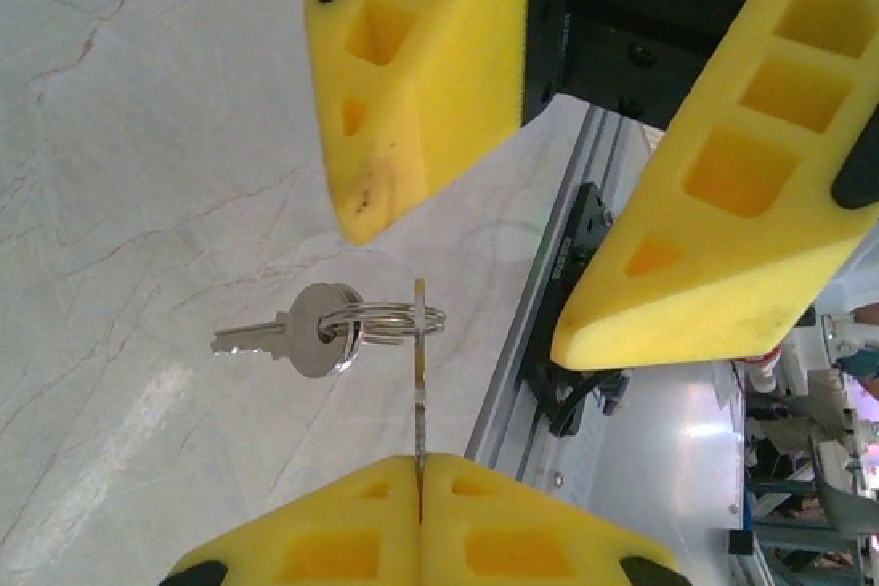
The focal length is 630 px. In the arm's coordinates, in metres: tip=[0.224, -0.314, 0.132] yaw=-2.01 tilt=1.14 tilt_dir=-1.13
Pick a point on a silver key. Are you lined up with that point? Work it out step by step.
Silver key: pixel (294, 337)
Going straight down, the gripper lands at: (50, 481)
Gap right in the picture ≈ -0.004 m
Gap up in the picture ≈ 0.026 m
Picture right, in the arm's axes = (cos(yaw), sin(yaw)) = (cos(-2.01), sin(-2.01)) = (-0.425, -0.905)
Picture up, in the arm's axes = (-sin(yaw), cos(yaw)) = (0.905, -0.425)
Move = gap right * picture right + gap up * picture up = -0.004 * (-0.425, -0.905) + 0.026 * (0.905, -0.425) = (0.025, -0.007) m
Target = tip + move = (0.224, -0.314) + (0.025, -0.007) = (0.249, -0.321) m
Length of the move = sqrt(0.025^2 + (-0.007)^2) = 0.026 m
Lined up (within 0.02 m)? 0.026 >= 0.02, so no
